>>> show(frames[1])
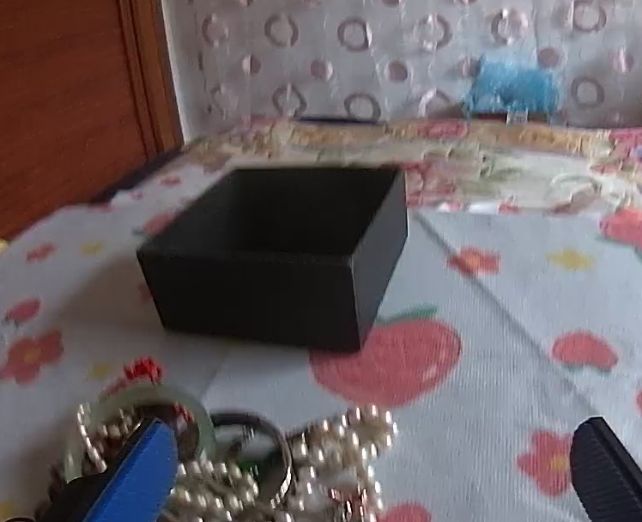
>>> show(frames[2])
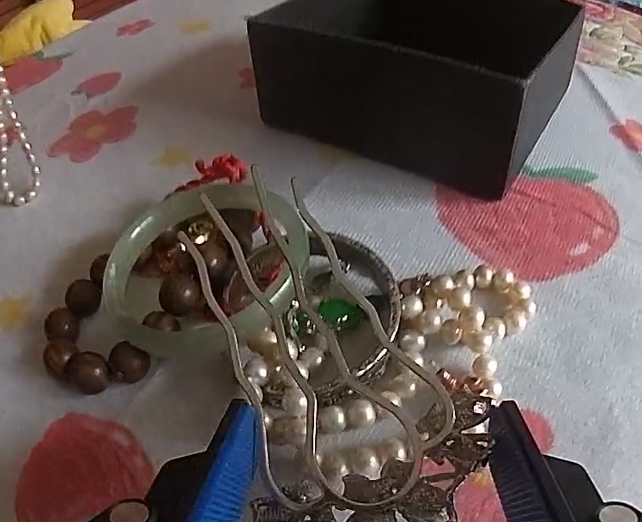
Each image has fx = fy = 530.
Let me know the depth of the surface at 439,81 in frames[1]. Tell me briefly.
Approximately 2.02 metres.
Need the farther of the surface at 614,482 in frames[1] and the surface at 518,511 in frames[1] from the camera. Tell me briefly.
The surface at 518,511 in frames[1], by depth.
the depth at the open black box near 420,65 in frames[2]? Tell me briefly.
The depth is 0.18 metres.
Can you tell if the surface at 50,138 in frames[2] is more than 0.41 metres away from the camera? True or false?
False.
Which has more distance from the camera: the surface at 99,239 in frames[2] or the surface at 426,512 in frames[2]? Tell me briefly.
My answer is the surface at 99,239 in frames[2].
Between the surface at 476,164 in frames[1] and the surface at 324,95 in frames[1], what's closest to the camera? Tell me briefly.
That's the surface at 476,164 in frames[1].
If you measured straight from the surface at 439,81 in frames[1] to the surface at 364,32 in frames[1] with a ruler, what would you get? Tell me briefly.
My estimate is 0.36 metres.
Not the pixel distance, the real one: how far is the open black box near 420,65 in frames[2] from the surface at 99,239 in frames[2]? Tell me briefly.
Around 0.14 metres, point to point.
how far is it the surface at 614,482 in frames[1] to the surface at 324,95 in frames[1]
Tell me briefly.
My estimate is 2.24 metres.
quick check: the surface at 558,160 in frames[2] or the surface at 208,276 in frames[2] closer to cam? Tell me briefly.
The surface at 208,276 in frames[2] is nearer the lens.
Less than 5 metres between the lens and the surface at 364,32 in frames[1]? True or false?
True.
